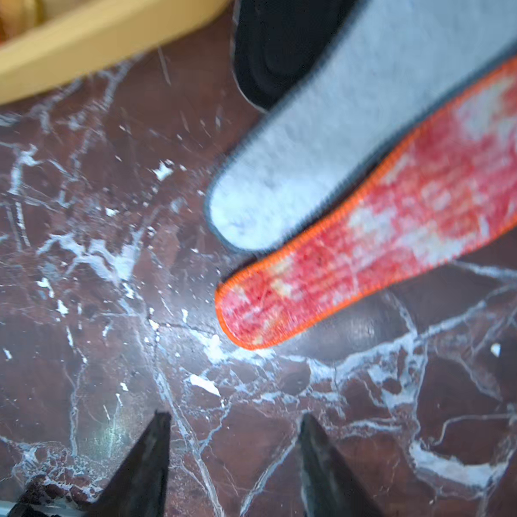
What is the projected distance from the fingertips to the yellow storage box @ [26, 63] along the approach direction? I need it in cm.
8.4 cm.
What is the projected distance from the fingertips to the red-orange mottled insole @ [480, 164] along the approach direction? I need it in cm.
9.9 cm.
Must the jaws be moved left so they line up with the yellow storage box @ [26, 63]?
Yep.
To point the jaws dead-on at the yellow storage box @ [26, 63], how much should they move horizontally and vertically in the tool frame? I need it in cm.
Left by 8.9 cm, then up by 10.3 cm.
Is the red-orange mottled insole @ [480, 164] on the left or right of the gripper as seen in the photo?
Right.
